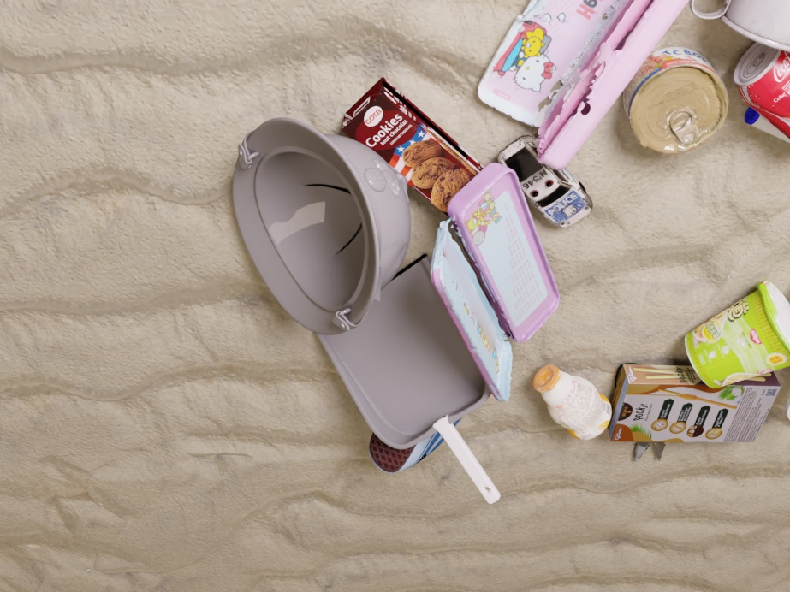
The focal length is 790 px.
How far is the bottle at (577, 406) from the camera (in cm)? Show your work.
Opposite edges: (539, 368), (603, 432)
Real size ~ 10.6 cm
Size in the image = sqrt((603 - 539)**2 + (432 - 368)**2) = 91 px
Depth = focal length * real size / size in the image = 790 * 10.6 / 91 = 92.0 cm
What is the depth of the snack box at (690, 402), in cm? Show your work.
Opposite edges: (610, 402), (771, 407)
Real size ~ 19.5 cm
Size in the image = sqrt((771 - 610)**2 + (407 - 402)**2) = 161 px
Depth = focal length * real size / size in the image = 790 * 19.5 / 161 = 95.7 cm
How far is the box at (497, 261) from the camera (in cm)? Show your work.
Opposite edges: (471, 180), (542, 326)
Real size ~ 15.6 cm
Size in the image = sqrt((542 - 471)**2 + (326 - 180)**2) = 162 px
Depth = focal length * real size / size in the image = 790 * 15.6 / 162 = 76.1 cm
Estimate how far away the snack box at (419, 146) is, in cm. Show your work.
Opposite edges: (358, 101), (463, 187)
Real size ~ 12.5 cm
Size in the image = sqrt((463 - 358)**2 + (187 - 101)**2) = 136 px
Depth = focal length * real size / size in the image = 790 * 12.5 / 136 = 72.6 cm
